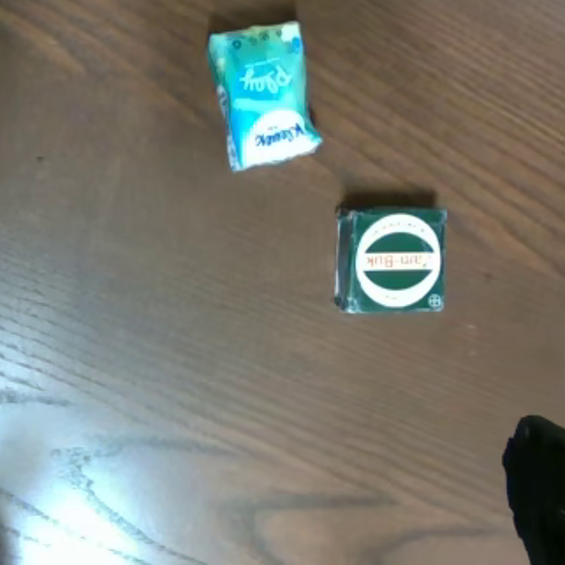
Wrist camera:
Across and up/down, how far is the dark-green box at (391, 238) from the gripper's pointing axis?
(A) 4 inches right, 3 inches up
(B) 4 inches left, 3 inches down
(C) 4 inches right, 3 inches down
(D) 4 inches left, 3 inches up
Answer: C
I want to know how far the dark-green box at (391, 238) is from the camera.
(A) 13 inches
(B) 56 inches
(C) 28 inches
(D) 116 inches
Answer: A
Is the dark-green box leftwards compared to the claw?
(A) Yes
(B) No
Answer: B
